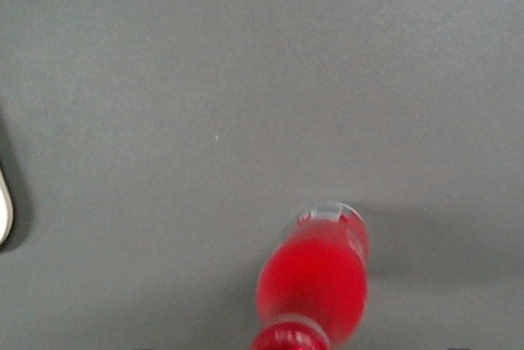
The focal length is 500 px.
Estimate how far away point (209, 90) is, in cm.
32.0
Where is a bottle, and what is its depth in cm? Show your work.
Position in the image: (311, 290)
Endpoints: (257, 285), (352, 332)
Size in the image = √((352 − 257)² + (332 − 285)²) = 106 px
Physical size ≈ 4.6 cm
Depth = focal length × physical size / size in the image = 500 × 4.6 / 106 = 21.7 cm
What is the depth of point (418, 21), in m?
0.31
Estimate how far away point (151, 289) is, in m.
0.34
